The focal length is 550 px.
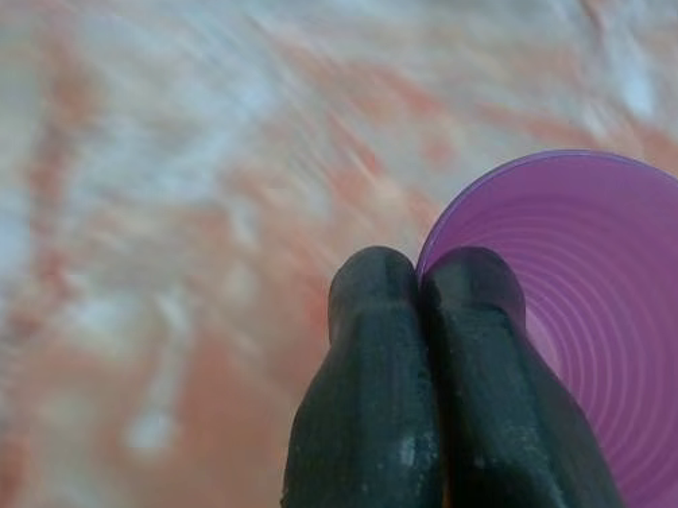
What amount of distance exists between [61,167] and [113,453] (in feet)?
0.588

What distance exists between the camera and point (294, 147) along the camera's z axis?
0.311 metres

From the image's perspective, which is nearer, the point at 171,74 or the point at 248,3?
the point at 171,74

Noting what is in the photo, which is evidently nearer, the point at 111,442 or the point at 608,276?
the point at 608,276

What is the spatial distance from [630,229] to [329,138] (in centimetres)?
21.4

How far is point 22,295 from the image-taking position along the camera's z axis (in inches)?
9.59

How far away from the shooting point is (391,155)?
303 millimetres

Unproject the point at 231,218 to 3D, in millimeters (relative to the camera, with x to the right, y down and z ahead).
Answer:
(-52, -17, 272)

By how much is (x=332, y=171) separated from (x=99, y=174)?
124 millimetres

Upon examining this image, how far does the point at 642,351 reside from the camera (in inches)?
5.02

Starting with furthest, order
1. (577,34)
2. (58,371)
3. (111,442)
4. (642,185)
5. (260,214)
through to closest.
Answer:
(577,34)
(260,214)
(58,371)
(111,442)
(642,185)

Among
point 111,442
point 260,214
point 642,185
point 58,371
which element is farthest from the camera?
point 260,214

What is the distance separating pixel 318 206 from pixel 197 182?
6.8cm

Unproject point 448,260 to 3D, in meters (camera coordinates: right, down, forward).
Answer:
(0.020, 0.001, 0.096)

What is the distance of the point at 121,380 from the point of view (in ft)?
0.694

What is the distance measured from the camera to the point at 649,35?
39.6cm

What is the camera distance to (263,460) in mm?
186

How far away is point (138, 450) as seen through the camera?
0.192m

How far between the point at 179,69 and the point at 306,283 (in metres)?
0.217

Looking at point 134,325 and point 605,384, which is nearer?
point 605,384

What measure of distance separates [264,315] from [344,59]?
224 mm

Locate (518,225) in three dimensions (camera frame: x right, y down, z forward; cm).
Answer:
(4.4, -0.7, 13.2)

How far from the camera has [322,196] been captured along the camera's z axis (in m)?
0.281
